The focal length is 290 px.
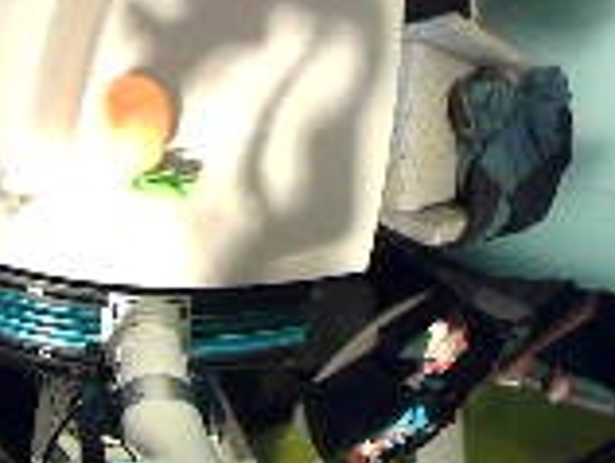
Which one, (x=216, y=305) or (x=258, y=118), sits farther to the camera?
(x=216, y=305)

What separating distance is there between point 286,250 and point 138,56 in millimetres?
360

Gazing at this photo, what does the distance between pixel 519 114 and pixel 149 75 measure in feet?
4.583

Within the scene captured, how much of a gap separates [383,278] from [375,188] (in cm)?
147.3

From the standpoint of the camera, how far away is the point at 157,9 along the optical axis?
0.838ft

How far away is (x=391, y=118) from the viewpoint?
1.675 ft

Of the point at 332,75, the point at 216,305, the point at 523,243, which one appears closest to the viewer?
the point at 332,75

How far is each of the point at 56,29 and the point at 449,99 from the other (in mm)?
1262

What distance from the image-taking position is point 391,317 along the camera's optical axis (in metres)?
1.248

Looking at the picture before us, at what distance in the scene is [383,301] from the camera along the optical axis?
6.509 ft

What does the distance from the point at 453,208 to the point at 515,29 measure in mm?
1531

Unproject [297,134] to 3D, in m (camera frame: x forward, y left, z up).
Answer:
(0.424, 0.013, 0.141)

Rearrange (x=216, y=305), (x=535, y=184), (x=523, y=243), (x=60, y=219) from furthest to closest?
(x=523, y=243)
(x=535, y=184)
(x=216, y=305)
(x=60, y=219)

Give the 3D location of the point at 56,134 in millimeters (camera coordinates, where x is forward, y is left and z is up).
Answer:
(264, 297, 82)

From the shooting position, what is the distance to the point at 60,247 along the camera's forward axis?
321 mm

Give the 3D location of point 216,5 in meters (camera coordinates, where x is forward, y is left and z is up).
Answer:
(0.287, 0.120, 0.282)

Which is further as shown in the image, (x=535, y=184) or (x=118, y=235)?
(x=535, y=184)

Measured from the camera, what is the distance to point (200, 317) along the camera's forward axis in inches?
20.27

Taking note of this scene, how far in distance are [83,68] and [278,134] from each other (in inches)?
10.96

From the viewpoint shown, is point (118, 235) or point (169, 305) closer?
point (118, 235)

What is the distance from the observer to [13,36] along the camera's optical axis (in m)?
0.133

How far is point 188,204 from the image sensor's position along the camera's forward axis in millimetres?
383

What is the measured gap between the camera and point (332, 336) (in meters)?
1.829
